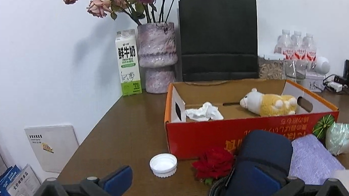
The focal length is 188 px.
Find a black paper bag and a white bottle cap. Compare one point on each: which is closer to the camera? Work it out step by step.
Black paper bag: at (218, 38), depth ≈ 56.1 cm
White bottle cap: at (163, 165), depth ≈ 27.0 cm
Compare the depths: 27.0 < 56.1
Answer: white bottle cap
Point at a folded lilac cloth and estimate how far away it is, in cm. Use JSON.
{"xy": [312, 160], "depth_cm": 23.6}
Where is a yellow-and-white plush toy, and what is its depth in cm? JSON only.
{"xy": [269, 105], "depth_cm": 37.9}
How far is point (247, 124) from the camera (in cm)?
27.4
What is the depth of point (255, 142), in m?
0.236
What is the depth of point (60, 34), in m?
0.616
